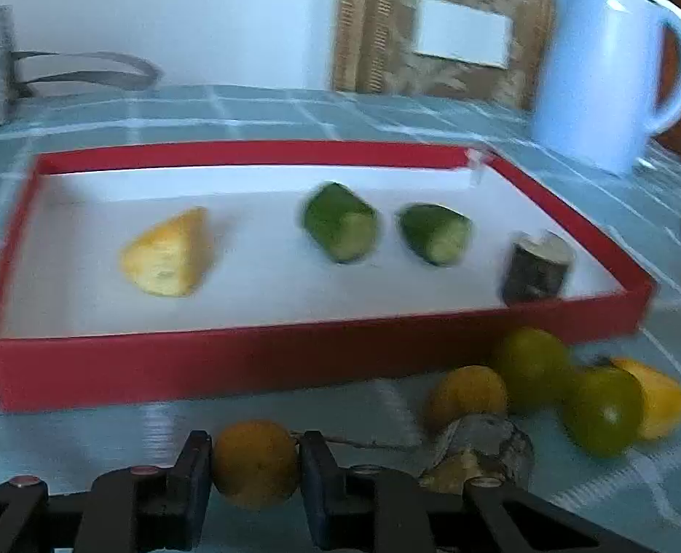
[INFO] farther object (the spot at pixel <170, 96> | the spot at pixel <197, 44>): the spot at pixel <197, 44>
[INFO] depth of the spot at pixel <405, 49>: 76.1 cm
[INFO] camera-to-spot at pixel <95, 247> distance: 25.9 cm
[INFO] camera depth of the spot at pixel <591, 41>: 54.8 cm
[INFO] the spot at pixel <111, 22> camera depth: 66.2 cm
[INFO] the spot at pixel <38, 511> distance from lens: 7.6 cm
